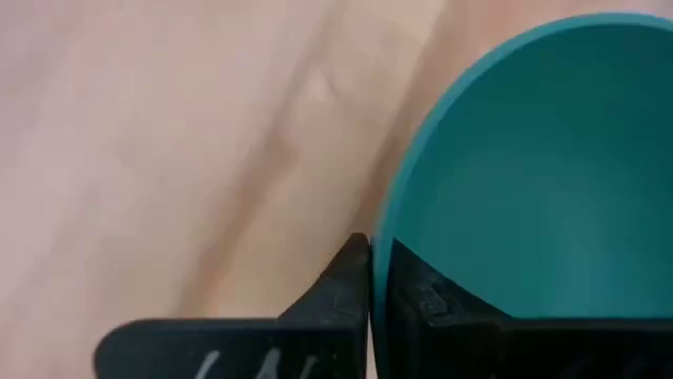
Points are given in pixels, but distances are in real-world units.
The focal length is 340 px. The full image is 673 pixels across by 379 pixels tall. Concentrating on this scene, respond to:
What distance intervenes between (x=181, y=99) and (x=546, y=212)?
14.7 cm

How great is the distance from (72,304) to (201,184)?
0.187 ft

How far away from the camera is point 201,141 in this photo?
0.422ft

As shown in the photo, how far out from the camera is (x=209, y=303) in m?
0.13

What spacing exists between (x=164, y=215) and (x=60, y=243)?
0.107ft

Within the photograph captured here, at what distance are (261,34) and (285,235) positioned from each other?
0.270ft

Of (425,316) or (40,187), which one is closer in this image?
(425,316)

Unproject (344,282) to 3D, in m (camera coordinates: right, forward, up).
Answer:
(0.001, 0.071, -0.019)

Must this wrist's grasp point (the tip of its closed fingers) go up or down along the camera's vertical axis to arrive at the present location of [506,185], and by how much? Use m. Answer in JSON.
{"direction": "up", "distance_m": 0.022}

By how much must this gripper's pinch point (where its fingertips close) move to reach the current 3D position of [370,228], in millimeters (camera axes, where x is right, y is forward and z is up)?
(4, 42, 3)

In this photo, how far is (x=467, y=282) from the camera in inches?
4.89

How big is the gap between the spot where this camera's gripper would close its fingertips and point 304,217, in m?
0.04

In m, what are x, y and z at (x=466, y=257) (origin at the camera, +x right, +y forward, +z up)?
(0.047, 0.125, -0.024)

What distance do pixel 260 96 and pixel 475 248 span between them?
0.10m

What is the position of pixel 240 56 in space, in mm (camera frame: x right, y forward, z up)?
(-39, 135, 54)

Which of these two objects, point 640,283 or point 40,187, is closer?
point 40,187

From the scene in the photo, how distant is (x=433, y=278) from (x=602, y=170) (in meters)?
0.11

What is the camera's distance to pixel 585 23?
3.91 inches

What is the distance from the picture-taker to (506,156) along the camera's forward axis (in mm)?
123

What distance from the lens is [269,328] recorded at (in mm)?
35

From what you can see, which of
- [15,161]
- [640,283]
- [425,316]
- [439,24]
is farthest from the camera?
[439,24]

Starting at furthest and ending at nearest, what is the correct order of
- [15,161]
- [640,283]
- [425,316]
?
[640,283] → [15,161] → [425,316]

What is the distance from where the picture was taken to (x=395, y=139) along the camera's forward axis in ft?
0.52

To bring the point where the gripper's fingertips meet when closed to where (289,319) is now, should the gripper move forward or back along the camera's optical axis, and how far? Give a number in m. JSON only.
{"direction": "back", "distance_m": 0.051}

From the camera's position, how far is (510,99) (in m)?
0.12

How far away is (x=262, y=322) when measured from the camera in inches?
1.39

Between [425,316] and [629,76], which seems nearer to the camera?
[425,316]
